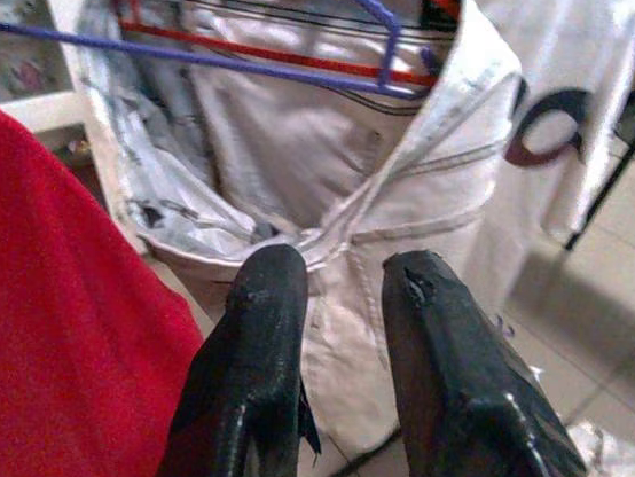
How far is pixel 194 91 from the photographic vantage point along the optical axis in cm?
42.0

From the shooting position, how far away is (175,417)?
0.208 feet

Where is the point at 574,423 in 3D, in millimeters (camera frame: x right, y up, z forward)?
(531, -382, 977)

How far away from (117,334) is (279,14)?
23.6 centimetres

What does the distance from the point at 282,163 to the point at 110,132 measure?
14.5 centimetres

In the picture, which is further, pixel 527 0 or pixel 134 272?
pixel 527 0

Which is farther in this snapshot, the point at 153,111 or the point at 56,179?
the point at 153,111

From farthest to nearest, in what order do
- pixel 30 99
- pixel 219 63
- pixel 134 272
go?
pixel 30 99
pixel 219 63
pixel 134 272

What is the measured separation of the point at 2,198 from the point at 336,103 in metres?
0.239

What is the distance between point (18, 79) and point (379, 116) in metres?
0.826

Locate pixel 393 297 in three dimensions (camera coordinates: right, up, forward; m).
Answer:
(0.014, -0.011, 0.088)

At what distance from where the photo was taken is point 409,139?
11.27 inches

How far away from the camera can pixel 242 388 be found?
0.061m

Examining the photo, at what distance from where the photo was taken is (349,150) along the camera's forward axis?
1.204ft

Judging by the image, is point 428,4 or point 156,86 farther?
point 156,86

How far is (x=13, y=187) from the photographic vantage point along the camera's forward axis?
0.174m

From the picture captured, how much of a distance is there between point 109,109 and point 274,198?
0.163m

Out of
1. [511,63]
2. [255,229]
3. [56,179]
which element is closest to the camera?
[56,179]

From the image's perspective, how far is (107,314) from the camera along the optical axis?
23.2 cm

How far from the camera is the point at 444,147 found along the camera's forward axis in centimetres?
29.9

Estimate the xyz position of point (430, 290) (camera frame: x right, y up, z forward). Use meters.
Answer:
(0.018, -0.008, 0.076)

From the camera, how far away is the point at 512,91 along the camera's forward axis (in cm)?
29.0

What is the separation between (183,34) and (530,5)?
0.980 ft
